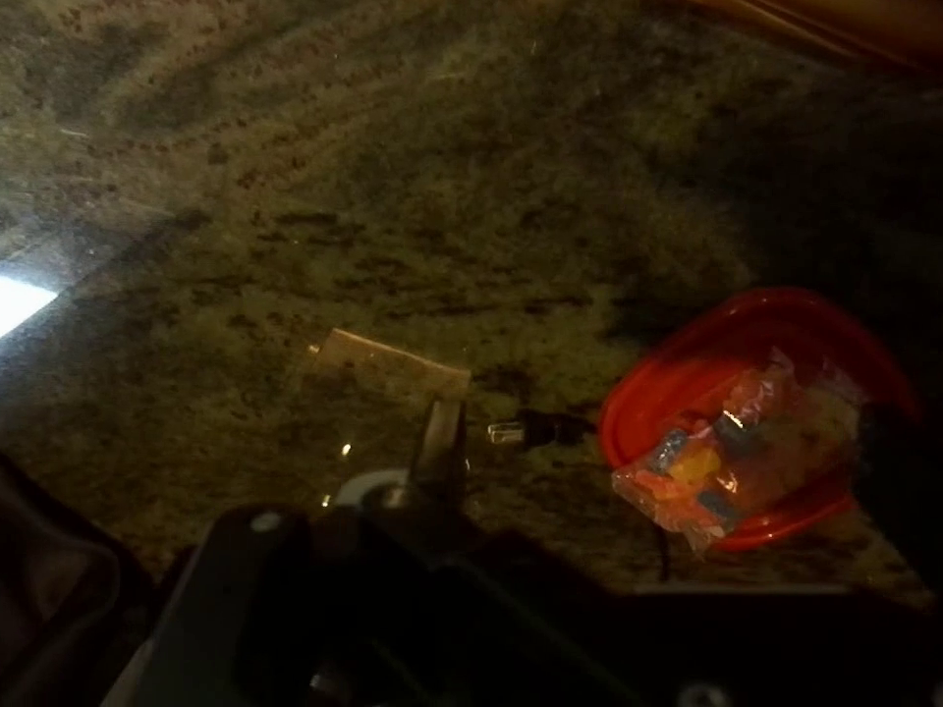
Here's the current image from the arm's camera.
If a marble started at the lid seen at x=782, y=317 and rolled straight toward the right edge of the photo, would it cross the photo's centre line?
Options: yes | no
no
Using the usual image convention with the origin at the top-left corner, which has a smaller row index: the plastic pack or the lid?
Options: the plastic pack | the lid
the lid
